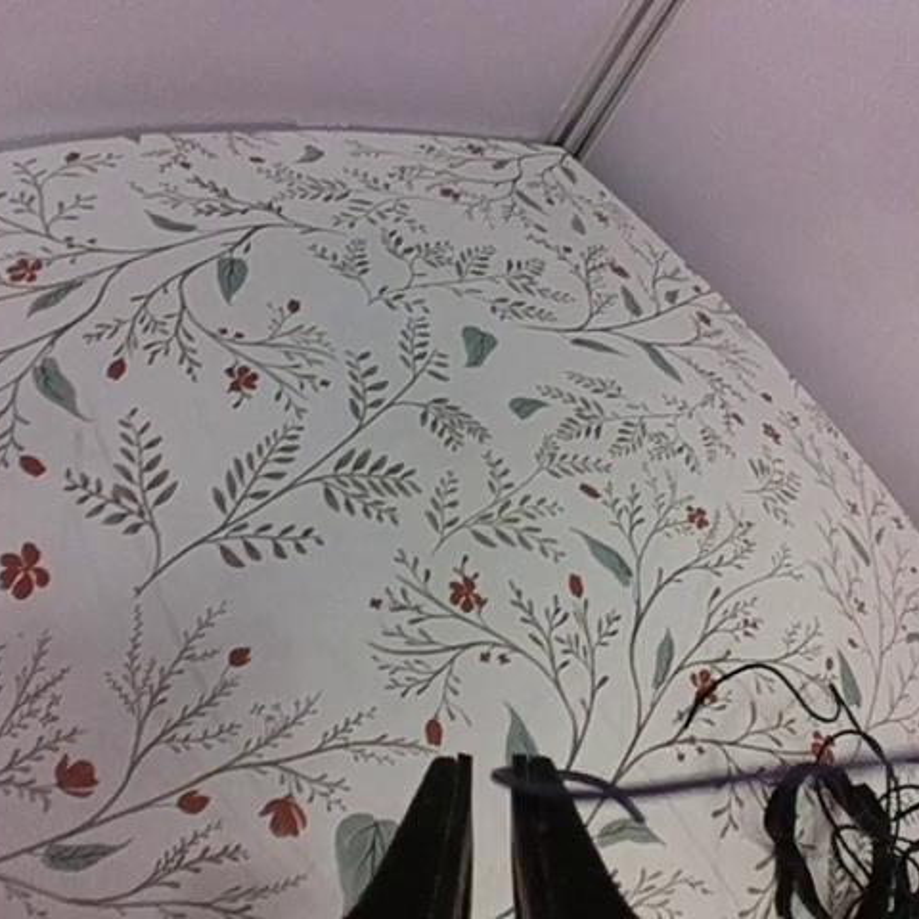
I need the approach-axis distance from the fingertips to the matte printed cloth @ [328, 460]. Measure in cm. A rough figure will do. 14
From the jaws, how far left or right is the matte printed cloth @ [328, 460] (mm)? left by 58
